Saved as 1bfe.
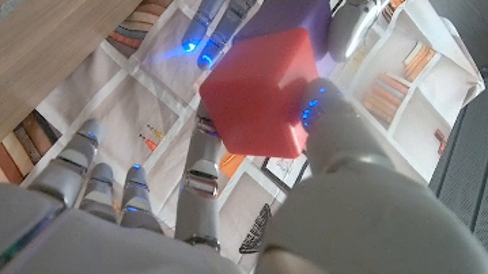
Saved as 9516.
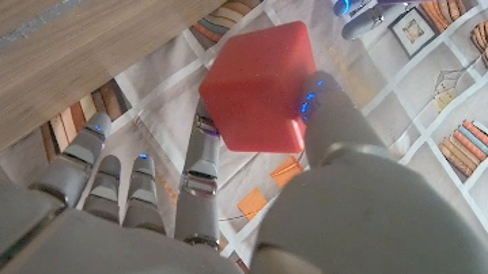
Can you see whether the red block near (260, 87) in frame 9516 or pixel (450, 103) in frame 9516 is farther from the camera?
pixel (450, 103) in frame 9516

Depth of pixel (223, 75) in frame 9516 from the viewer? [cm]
13.8 centimetres

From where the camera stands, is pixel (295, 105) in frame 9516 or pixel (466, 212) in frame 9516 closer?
pixel (295, 105) in frame 9516

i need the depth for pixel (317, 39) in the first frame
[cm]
16.8 centimetres

